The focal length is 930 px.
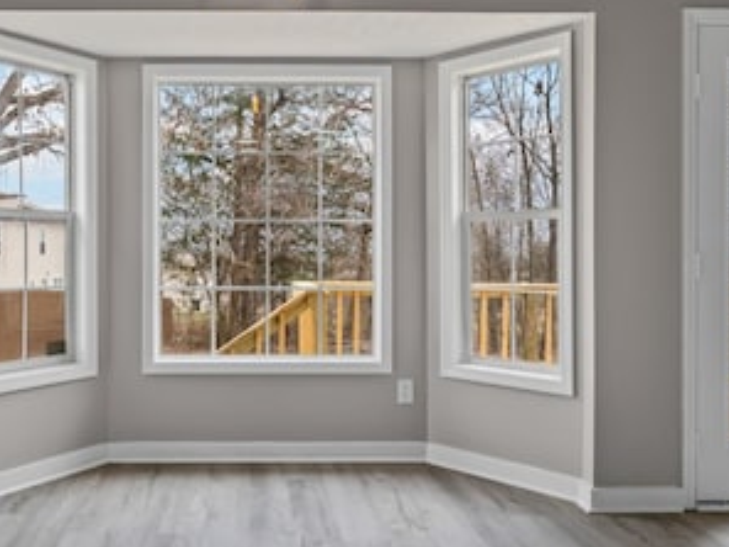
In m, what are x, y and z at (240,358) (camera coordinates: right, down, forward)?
(-0.66, 0.45, 4.85)

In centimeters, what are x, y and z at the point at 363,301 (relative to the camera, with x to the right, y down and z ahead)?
(-2, 15, 496)

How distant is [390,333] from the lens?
490 cm

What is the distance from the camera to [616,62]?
13.5 feet

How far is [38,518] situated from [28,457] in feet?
1.93

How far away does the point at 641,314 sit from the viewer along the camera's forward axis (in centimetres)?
414

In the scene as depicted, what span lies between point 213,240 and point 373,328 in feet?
3.18

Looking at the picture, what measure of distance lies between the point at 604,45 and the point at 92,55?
8.07 feet

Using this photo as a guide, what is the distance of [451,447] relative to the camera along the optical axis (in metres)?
4.80

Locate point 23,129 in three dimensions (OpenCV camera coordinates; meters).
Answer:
(-1.64, -0.69, 4.31)

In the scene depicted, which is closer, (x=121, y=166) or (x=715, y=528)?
(x=715, y=528)

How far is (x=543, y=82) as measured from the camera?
446 centimetres

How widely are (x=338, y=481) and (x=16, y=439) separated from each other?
1531 mm

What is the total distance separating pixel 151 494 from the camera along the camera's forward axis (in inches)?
163

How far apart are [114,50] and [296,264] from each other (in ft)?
4.75

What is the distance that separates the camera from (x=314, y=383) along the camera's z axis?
484 centimetres

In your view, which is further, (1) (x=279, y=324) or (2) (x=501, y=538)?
(1) (x=279, y=324)

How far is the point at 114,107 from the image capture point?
4.69 m

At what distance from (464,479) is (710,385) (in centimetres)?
120

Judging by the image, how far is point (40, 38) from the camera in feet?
14.0

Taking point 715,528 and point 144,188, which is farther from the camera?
point 144,188
